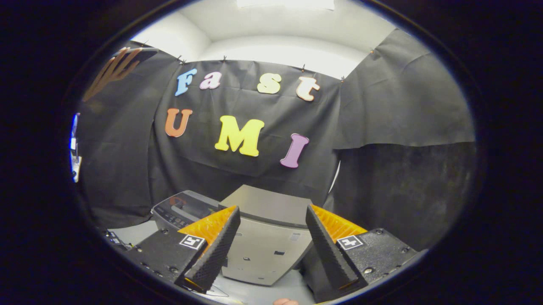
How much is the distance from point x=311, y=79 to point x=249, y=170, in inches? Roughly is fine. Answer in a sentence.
The distance of point x=311, y=79 from point x=249, y=170 is about 40 in.
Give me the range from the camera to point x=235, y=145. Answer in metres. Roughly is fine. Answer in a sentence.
The camera sees point x=235, y=145 at a depth of 1.01 m.
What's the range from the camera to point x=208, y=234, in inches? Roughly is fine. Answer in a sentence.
Point x=208, y=234 appears at a camera distance of 3 in.
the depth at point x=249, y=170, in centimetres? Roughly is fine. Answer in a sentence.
The z-distance from the camera to point x=249, y=170 is 104 cm.
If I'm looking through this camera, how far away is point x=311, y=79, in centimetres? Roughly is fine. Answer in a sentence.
Point x=311, y=79 has a depth from the camera of 96 cm.
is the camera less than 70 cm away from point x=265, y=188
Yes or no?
no
